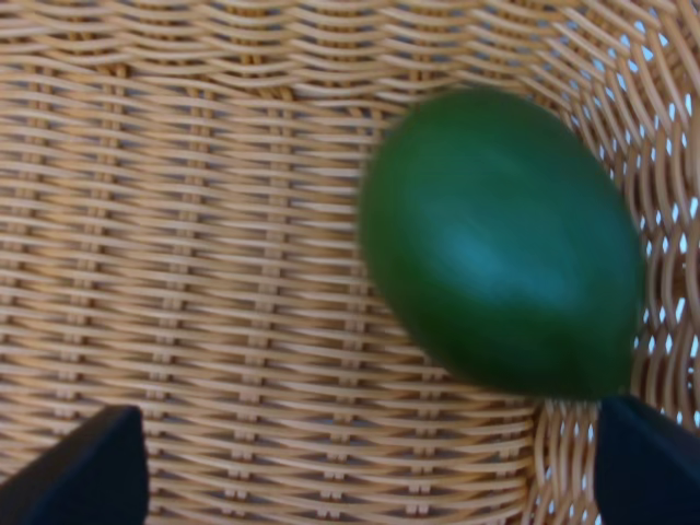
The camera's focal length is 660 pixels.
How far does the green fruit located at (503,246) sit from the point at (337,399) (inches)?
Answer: Around 2.9 inches.
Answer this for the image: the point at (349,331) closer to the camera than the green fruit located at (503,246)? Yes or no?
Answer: No.
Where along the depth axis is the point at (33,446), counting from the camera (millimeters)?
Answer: Around 185 millimeters.
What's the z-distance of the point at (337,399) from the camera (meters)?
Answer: Around 0.188 meters.
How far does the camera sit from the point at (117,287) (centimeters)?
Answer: Around 18.9 centimeters.
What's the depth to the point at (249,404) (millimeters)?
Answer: Around 187 millimeters.
